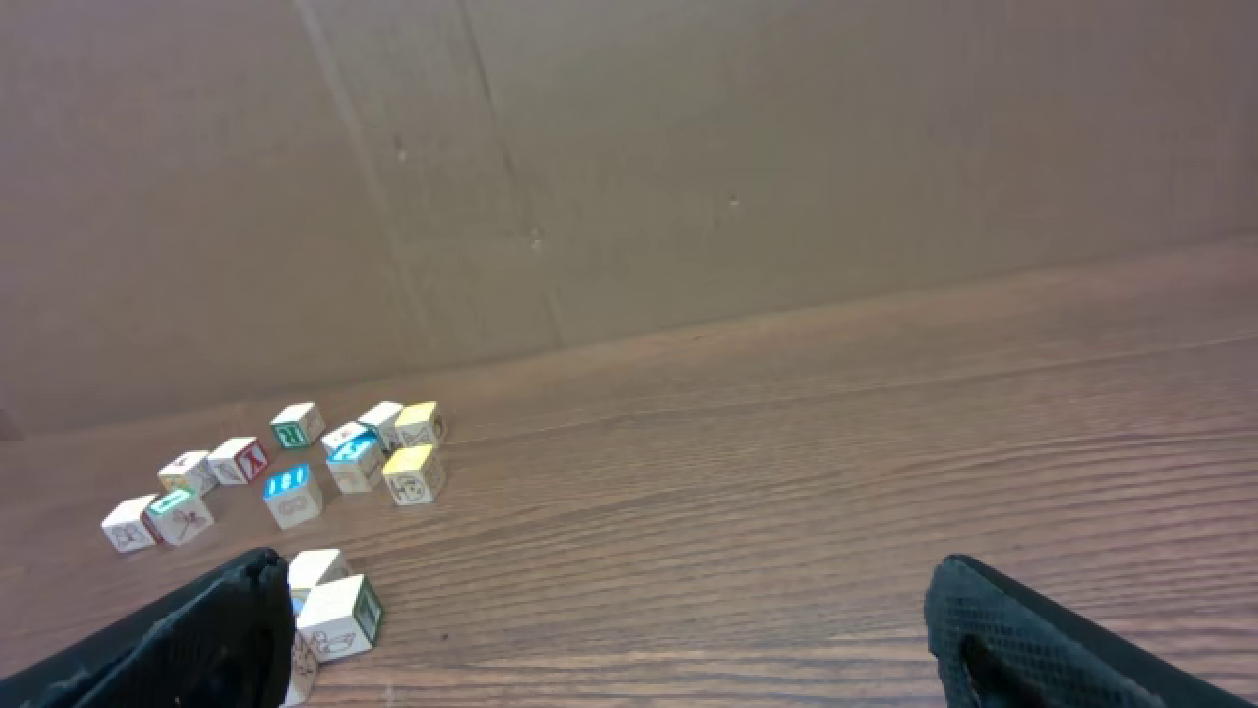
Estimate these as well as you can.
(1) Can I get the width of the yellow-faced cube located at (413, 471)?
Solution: To grasp the yellow-faced cube located at (413, 471), the gripper must open about 3.7 centimetres.
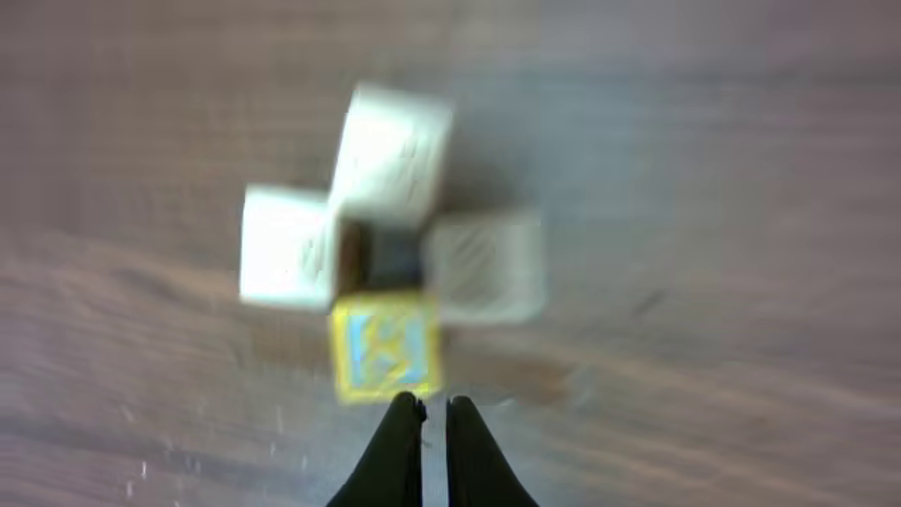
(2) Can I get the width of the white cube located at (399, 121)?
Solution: To grasp the white cube located at (399, 121), the gripper must open about 3.0 centimetres.
